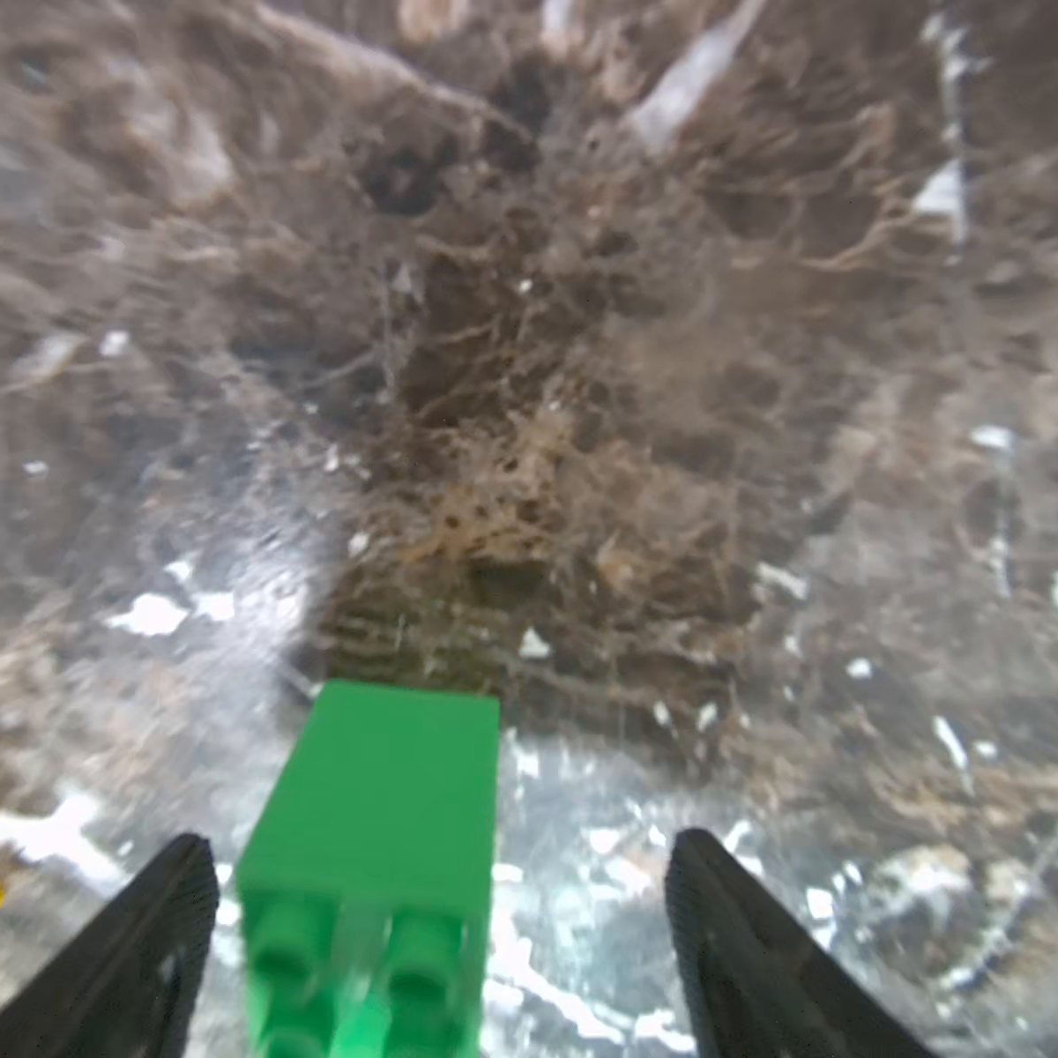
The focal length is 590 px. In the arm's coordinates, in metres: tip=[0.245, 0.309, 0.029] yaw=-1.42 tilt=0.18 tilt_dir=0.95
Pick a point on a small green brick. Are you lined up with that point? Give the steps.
Small green brick: at (378, 807)
Going straight down, the gripper lands at: (446, 864)
Gap right in the image ≈ -0.008 m
Gap up in the image ≈ 0.017 m
Image right, in the arm's axes = (cos(yaw), sin(yaw)) = (cos(-1.42), sin(-1.42)) = (0.150, -0.989)
Image up, in the arm's axes = (-sin(yaw), cos(yaw)) = (0.989, 0.150)
Move = gap right · image right + gap up · image up = -0.008 · (0.150, -0.989) + 0.017 · (0.989, 0.150) = (0.016, 0.010) m
Goal = tip + move = (0.245, 0.309) + (0.016, 0.010) = (0.261, 0.319) m
Distance to move = √(0.016² + 0.010²) = 0.019 m
Lined up (within 0.02 m)? 0.019 < 0.02, so yes
